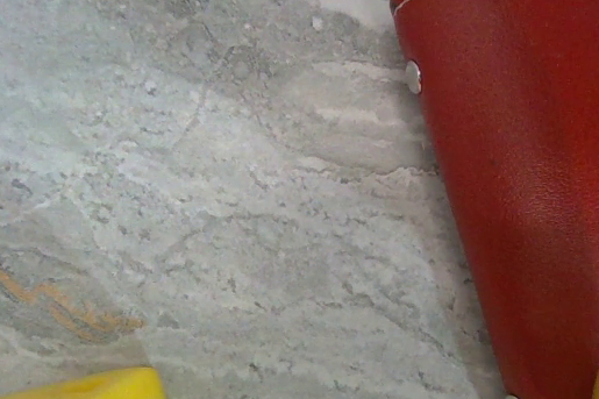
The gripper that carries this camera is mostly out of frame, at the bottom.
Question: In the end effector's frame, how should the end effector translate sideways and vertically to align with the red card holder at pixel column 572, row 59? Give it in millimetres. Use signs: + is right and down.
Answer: +37, -62

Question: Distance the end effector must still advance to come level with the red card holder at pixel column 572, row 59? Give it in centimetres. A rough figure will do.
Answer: 2

